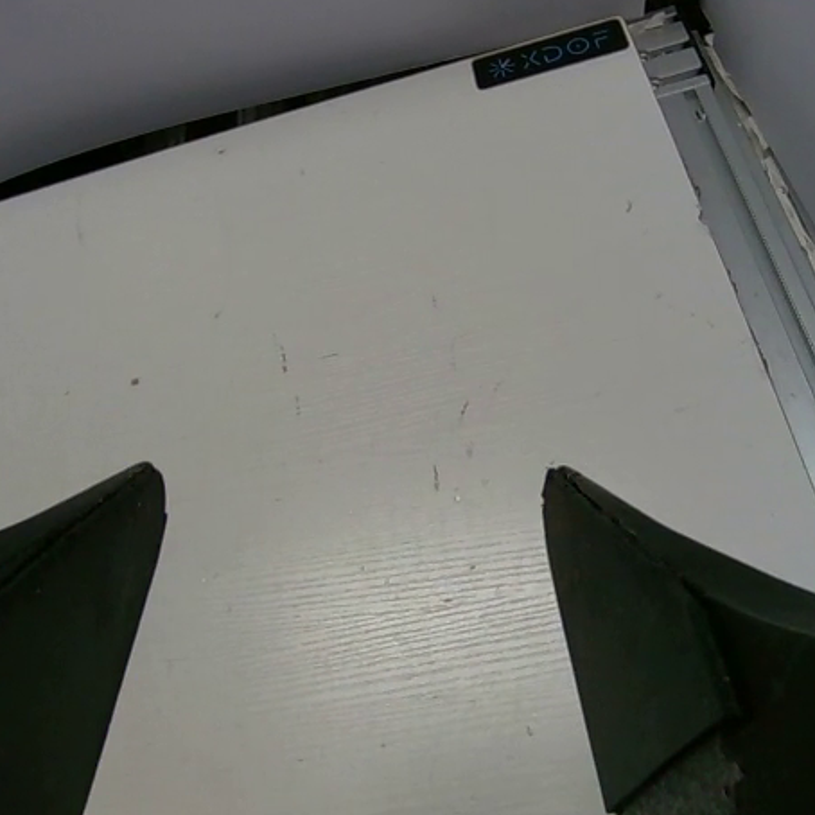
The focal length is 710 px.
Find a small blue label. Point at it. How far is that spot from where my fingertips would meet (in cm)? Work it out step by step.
Where the fingertips would meet: at (353, 482), depth ≈ 14.9 cm
Small blue label: at (604, 38), depth ≈ 50.7 cm
Ahead = object depth − fingertip depth = 50.7 − 14.9 = 35.8 cm
Right of the fingertips ≈ 16.7 cm
Down from the fingertips ≈ -28.2 cm
Total distance = √(ahead² + right² + down²) = √(35.8² + 16.7² + (-28.2)²) = 48.5 cm
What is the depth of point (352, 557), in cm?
39.6
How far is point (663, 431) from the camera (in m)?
0.38
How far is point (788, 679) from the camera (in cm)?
6.1
